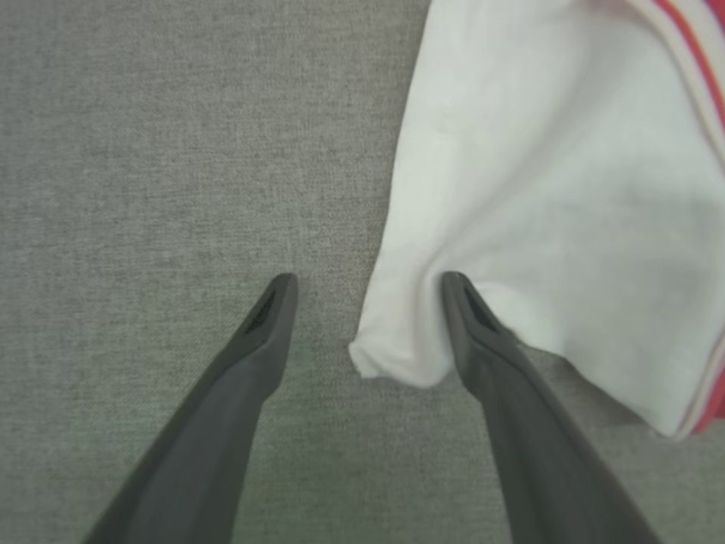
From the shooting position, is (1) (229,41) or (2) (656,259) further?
(1) (229,41)

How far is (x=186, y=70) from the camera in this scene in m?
0.118

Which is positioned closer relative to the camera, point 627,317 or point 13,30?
point 627,317

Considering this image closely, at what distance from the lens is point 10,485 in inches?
4.16

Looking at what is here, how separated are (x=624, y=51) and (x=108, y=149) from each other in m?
0.154

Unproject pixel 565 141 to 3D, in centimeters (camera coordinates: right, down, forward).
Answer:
(5.3, -3.4, 9.5)

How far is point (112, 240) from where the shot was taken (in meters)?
0.111

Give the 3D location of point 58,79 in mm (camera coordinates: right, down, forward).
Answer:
(-104, -65, 117)

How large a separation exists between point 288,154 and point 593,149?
0.085 metres

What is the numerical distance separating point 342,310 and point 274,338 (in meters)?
0.032

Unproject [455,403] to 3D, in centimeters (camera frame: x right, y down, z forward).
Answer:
(2.7, 3.9, 11.0)

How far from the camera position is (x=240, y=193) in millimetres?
113

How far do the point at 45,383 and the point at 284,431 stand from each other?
74 millimetres

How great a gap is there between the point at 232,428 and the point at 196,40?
12.3 centimetres

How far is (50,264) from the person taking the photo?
110 millimetres

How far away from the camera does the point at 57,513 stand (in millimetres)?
106

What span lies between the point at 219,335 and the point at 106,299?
0.121 ft

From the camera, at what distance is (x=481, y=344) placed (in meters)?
0.080

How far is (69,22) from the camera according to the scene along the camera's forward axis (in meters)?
0.120

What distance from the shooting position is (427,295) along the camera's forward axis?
0.106 metres

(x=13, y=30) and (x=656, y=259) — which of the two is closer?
(x=656, y=259)
